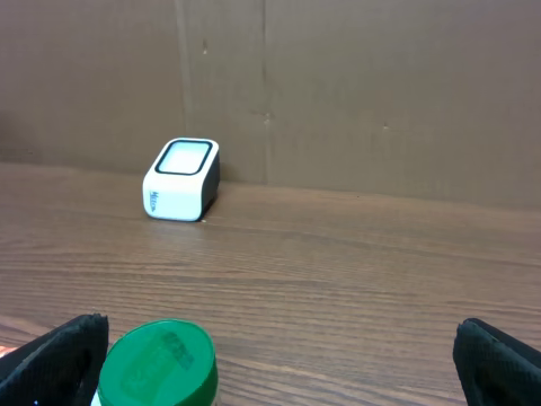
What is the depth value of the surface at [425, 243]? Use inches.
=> 18.9 inches
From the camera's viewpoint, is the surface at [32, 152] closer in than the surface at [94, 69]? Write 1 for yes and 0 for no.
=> 0
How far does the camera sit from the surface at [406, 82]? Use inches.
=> 21.0 inches
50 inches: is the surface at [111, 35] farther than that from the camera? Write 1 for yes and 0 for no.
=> 0
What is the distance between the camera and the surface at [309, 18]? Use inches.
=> 20.8 inches
